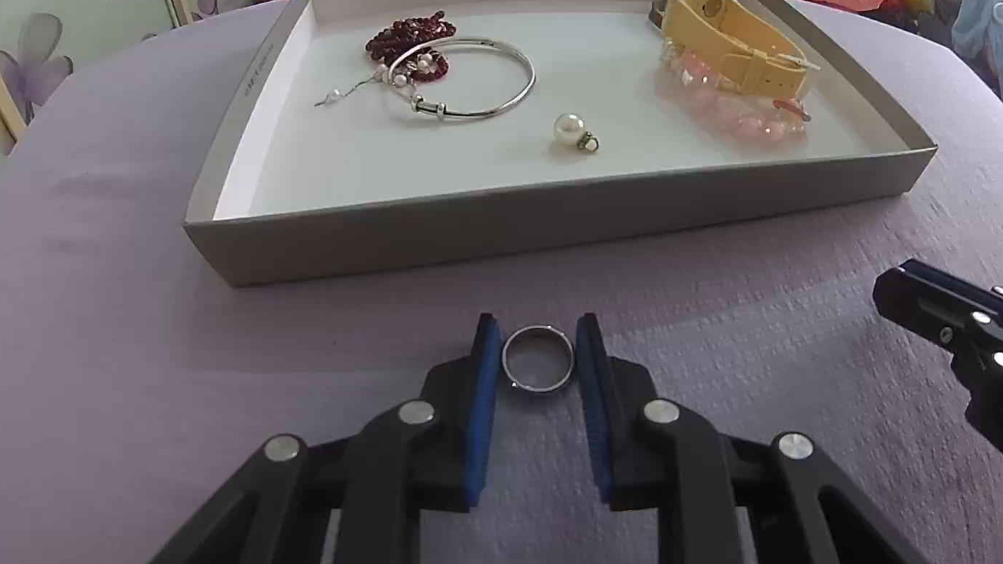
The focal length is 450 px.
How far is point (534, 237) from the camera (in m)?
0.139
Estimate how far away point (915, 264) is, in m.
0.129
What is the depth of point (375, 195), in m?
0.159
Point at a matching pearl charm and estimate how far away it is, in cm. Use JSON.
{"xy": [570, 132], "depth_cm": 17.9}
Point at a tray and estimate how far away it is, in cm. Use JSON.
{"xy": [357, 184], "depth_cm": 16.2}
